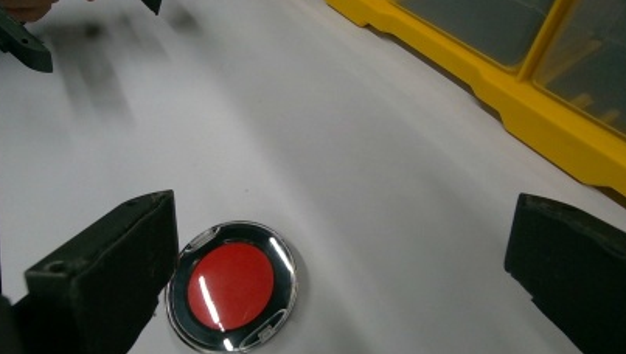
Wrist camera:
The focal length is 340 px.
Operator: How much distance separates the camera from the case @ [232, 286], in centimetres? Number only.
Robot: 15.4
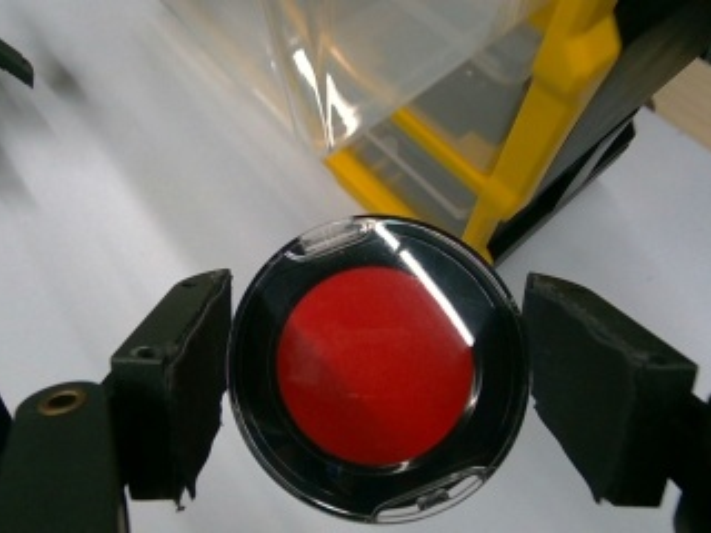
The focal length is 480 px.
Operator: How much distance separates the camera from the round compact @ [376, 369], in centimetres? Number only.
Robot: 8.4
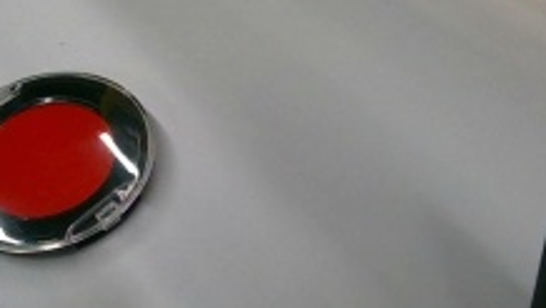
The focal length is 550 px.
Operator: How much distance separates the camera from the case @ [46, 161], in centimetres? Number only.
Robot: 14.7
